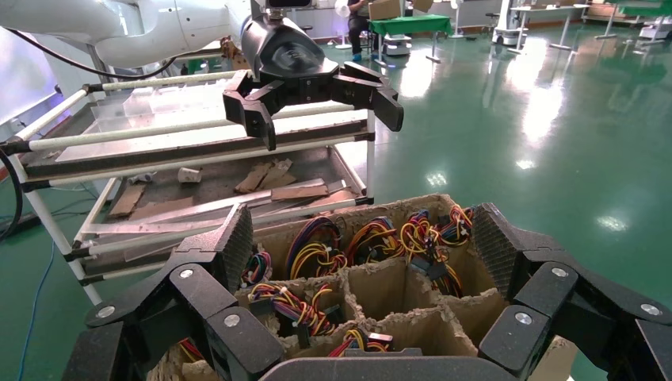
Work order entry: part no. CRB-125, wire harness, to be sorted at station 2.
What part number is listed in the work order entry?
CRB-125
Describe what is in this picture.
A wrist camera view shows black gripper fingers over a divided box of colourful wire bundles, with another robot arm and a shelved cart nearby in a large room with a shiny green floor.
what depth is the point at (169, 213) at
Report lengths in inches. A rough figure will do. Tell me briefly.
Maybe 54 in.
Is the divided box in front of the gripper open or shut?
The box is open at the top.
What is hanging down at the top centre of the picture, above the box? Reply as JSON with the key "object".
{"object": "robot gripper"}
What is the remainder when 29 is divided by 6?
The remainder is 5
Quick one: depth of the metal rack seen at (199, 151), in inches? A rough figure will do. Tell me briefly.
Maybe 42 in.
